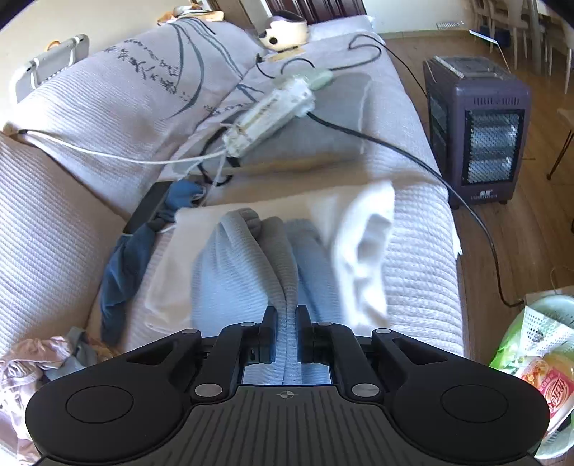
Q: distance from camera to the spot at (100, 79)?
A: About 516 millimeters.
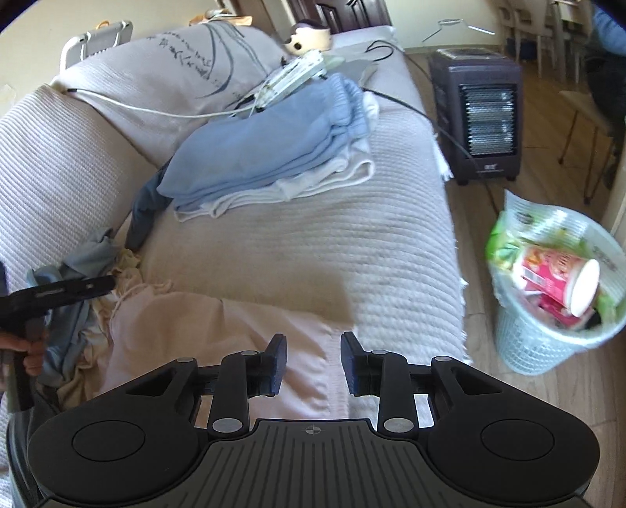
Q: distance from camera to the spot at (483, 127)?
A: About 689 millimeters.
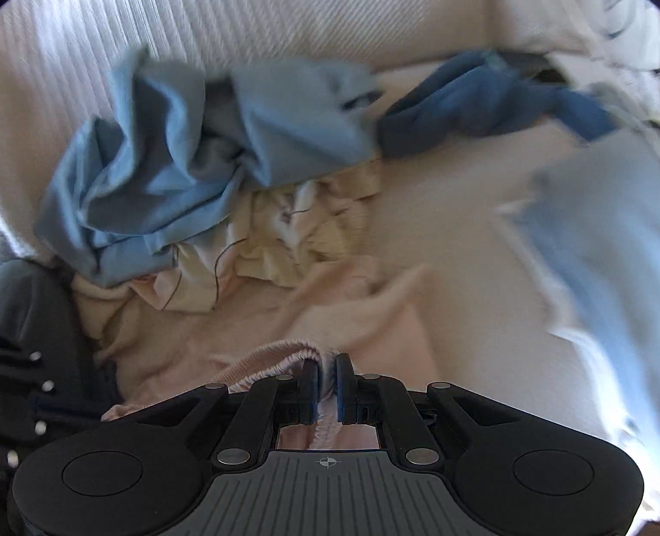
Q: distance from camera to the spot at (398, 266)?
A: About 229 millimeters.
